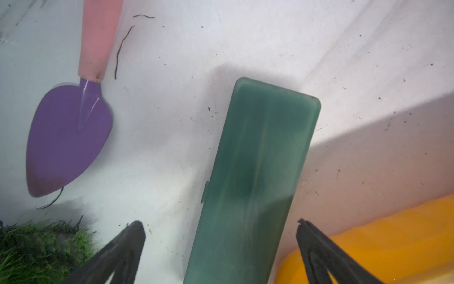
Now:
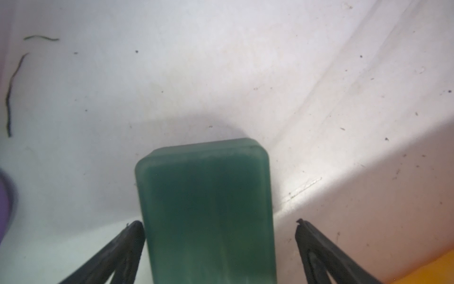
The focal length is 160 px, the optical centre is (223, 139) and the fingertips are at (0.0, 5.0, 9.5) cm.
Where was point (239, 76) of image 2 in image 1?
[270, 46]
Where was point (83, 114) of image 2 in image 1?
[162, 67]
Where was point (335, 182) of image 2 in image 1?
[337, 129]
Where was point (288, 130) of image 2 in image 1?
[303, 87]
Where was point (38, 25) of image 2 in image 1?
[142, 8]
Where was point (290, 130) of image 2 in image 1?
[305, 86]
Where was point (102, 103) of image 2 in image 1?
[176, 60]
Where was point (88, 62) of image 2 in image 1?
[170, 32]
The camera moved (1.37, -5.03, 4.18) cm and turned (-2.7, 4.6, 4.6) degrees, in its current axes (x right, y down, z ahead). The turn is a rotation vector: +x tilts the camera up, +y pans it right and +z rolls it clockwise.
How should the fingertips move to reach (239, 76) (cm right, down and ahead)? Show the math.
Same point in image 1: (270, 46)
Lens distortion: small, but non-square pixels can throw off triangulation
Estimated depth: about 9.7 cm
Right of the camera: about 1.0 cm
Down from the camera: about -3.6 cm
Offset = (right, down, depth) - fingertips = (1.0, -3.6, 9.7) - (0.0, 5.0, 9.5) = (1.0, -8.6, 0.2) cm
Would closing now pinch that exact spot? no
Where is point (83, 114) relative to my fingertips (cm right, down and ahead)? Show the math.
Same point in image 1: (162, 67)
Lens distortion: small
Without the rotation = (162, 67) rotated by (2.7, -4.6, -4.6) degrees = (139, 61)
Parallax in x = 139 - 83 = 56 px
Pixels from centre = 139 - 223 = -84 px
Depth = (focal length * move right - pixels from centre * move ahead) / parallax = (160 * 1.37 - (-84) * 4.18) / 56 = (219.2 - (-351.12)) / 56 = 570.32 / 56 = 10.2 cm
Right of the camera = (x - centre x) * depth / focal length = (83 - 223) * 10.2 / 160 = -8.9 cm
Down from the camera = (y - centre y) * depth / focal length = (114 - 139) * 10.2 / 160 = -1.6 cm
Offset = (right, down, depth) - fingertips = (-8.9, -1.6, 10.2) - (0.0, 5.0, 9.5) = (-8.9, -6.6, 0.7) cm
Would closing now pinch that exact spot? no
